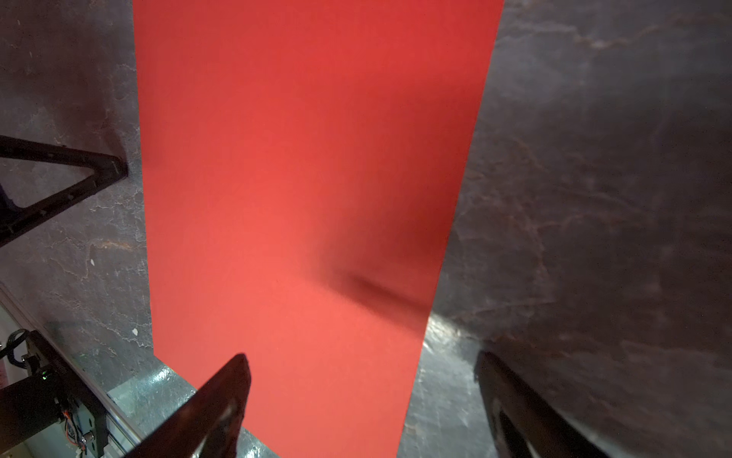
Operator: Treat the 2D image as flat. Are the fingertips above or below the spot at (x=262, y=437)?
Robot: above
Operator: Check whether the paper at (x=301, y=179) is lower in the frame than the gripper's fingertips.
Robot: no
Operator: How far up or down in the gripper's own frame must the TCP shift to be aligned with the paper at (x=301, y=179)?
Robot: 0.051 m up
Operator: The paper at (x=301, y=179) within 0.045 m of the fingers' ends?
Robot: no
